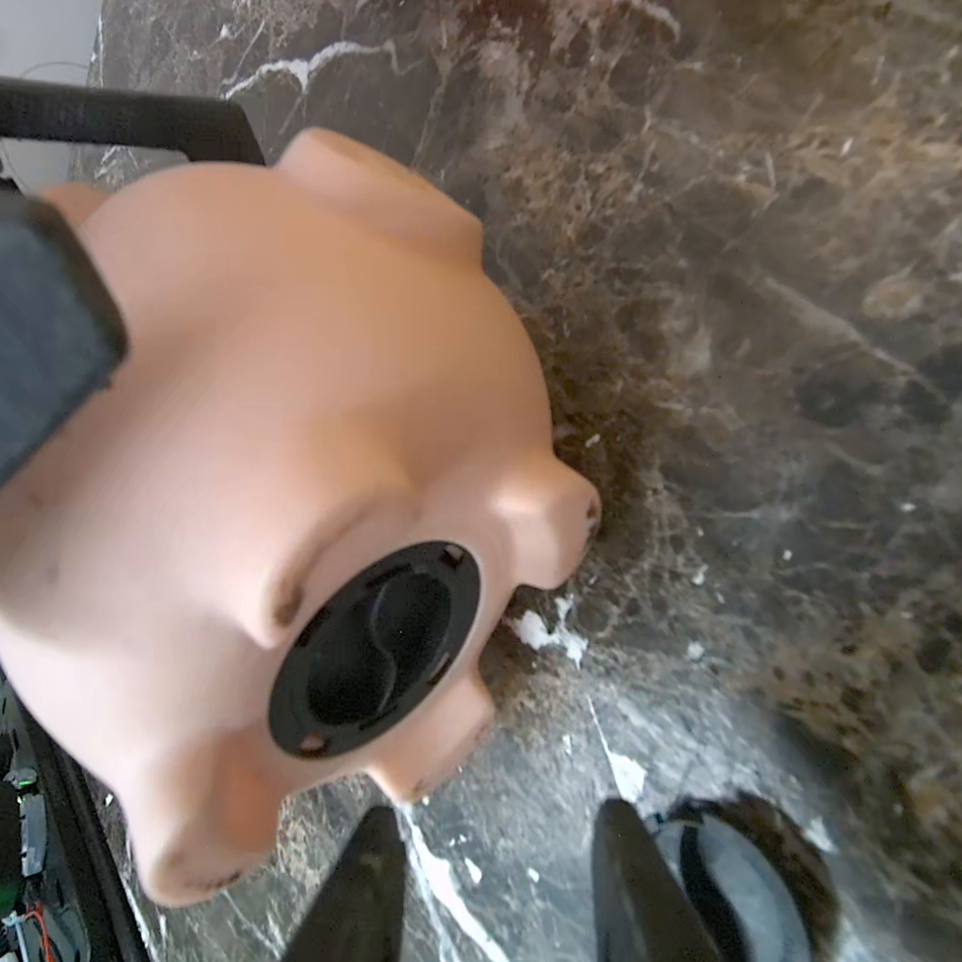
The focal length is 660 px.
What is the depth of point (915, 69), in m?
0.11
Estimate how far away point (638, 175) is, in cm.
14.8
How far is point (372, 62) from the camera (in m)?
0.22
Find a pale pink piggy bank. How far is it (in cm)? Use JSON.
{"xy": [254, 558], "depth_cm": 8.7}
